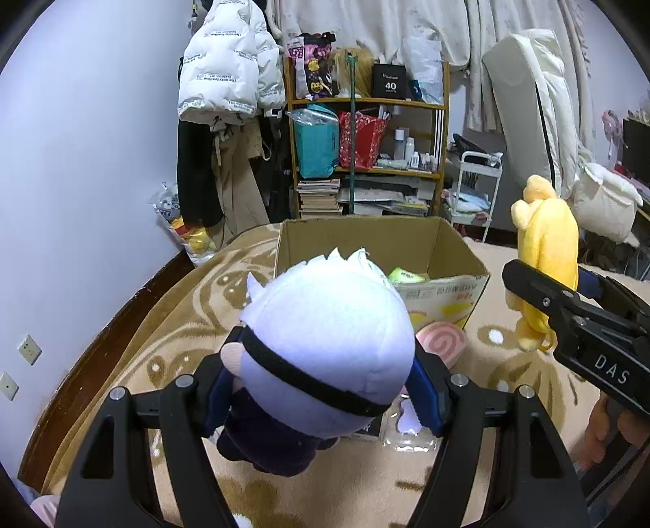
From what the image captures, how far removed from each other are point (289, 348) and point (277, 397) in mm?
18

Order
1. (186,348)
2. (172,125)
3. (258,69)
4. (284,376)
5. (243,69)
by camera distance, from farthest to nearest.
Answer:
(172,125)
(258,69)
(243,69)
(186,348)
(284,376)

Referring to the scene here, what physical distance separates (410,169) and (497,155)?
0.411 m

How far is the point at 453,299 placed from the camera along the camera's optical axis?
25.6 centimetres

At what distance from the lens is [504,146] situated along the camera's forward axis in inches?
37.20

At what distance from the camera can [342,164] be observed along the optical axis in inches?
41.55

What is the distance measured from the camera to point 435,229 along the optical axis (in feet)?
1.188

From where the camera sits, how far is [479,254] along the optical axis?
19.04 inches

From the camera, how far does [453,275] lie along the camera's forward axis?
1.073 feet

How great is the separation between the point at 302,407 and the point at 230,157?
1.091 meters

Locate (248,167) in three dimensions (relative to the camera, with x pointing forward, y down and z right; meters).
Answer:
(1.021, -0.432, -0.322)

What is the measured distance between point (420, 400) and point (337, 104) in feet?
3.735

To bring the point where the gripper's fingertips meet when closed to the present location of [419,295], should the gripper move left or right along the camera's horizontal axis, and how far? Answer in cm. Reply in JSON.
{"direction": "right", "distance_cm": 10.2}

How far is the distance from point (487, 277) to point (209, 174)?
102.6cm

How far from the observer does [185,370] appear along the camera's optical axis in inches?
11.26

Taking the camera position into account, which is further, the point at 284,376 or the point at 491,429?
the point at 491,429

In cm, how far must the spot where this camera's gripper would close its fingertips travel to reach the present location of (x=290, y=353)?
5.9

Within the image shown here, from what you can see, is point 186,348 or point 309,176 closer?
point 186,348

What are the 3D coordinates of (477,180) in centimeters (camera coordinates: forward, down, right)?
(105.2, -43.1, 79.9)

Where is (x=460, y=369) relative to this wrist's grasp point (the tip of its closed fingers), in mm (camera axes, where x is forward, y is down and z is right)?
(135, 99, 178)

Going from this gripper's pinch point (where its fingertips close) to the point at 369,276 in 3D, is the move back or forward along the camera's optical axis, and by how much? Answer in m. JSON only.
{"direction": "back", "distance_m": 0.040}

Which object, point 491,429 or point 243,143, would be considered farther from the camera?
point 243,143

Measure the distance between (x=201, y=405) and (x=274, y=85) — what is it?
1.048m

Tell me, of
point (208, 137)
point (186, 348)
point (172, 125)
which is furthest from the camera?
point (172, 125)

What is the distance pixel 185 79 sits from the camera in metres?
0.548

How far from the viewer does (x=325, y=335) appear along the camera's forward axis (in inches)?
2.95

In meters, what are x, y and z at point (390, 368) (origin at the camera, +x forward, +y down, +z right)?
(0.075, 0.034, 0.022)
